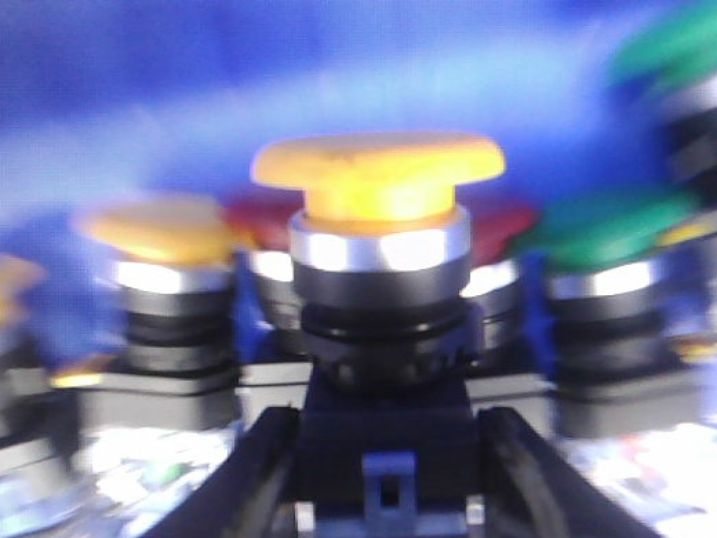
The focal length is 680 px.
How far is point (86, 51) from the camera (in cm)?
16.5
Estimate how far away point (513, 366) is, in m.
0.161
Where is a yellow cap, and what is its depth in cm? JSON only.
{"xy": [367, 182], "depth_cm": 9.8}
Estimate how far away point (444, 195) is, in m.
0.105
